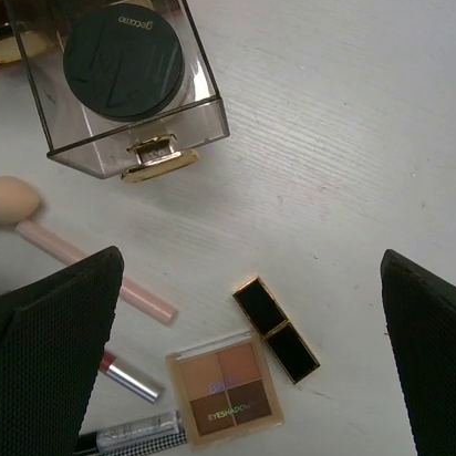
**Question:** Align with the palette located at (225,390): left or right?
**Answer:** That's left.

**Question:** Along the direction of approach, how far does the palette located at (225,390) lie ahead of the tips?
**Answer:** 1.3 centimetres in the pointing direction.

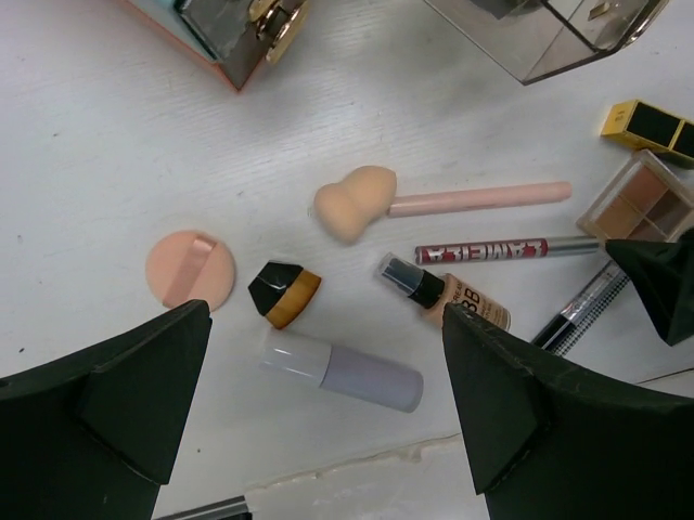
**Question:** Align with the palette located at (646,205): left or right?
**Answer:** That's right.

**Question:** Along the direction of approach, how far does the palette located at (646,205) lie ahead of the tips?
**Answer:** 14.8 centimetres in the pointing direction.

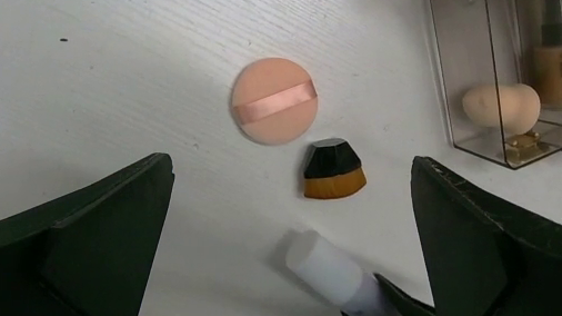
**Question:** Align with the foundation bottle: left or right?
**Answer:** That's right.

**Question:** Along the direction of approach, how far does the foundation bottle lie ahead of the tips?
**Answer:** 17.1 centimetres in the pointing direction.

